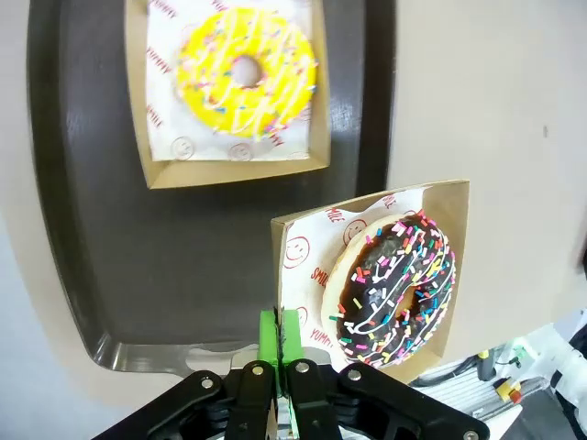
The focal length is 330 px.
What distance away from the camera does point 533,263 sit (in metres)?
0.42

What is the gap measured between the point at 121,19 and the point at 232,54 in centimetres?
10.5

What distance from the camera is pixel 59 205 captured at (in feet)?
0.77

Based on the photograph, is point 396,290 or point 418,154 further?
point 418,154

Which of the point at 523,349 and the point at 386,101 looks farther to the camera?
the point at 523,349

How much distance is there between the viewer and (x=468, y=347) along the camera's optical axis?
1.475 ft

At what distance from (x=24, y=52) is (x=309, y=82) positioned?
23.9 centimetres

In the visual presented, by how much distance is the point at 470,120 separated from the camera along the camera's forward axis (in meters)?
0.30

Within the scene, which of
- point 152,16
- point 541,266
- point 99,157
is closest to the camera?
point 152,16

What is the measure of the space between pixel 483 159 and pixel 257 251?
10.40 inches

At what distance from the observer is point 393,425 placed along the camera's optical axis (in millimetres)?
78

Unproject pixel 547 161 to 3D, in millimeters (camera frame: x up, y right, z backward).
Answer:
(88, 351, -347)

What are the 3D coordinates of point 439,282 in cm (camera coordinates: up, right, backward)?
(-3.2, 8.7, -17.5)

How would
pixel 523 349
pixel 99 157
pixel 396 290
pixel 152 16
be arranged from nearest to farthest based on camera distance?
pixel 396 290 → pixel 152 16 → pixel 99 157 → pixel 523 349

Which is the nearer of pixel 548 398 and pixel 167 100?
pixel 167 100

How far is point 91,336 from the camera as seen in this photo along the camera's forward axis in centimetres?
28.7

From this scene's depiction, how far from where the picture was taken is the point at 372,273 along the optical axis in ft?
0.50

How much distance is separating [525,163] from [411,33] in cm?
22.5

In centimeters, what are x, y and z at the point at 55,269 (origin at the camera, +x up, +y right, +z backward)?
(-4.0, -22.1, -26.2)

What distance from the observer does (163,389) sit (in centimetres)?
34.2

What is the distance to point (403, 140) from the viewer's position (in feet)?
0.96

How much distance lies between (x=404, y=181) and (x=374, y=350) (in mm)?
191

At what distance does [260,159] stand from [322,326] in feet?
0.44
